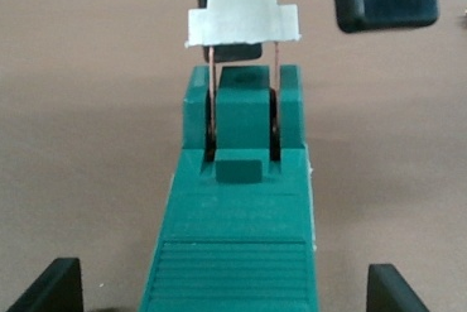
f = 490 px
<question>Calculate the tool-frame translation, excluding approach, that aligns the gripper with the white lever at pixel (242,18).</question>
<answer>Go 0.5cm right and 9.1cm up.</answer>
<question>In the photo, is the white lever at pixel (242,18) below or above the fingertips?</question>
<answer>The white lever at pixel (242,18) appears above the fingertips in the photo.</answer>
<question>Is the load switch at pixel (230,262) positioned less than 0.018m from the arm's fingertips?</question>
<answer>no</answer>
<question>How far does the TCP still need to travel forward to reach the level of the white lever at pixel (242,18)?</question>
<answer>About 2.0cm, forward only.</answer>
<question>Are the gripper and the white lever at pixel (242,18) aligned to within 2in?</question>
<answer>no</answer>
